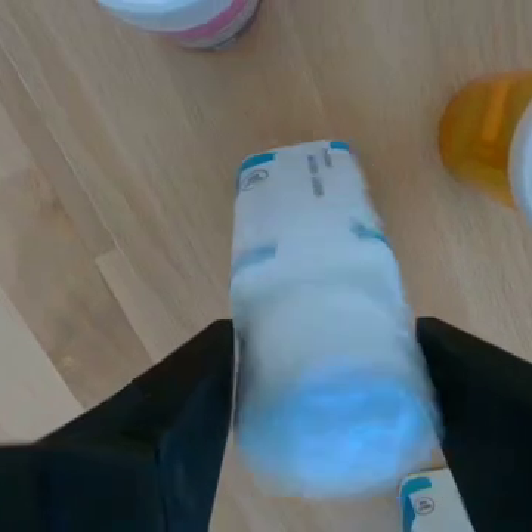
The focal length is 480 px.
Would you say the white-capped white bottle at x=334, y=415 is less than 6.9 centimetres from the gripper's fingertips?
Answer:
Yes.
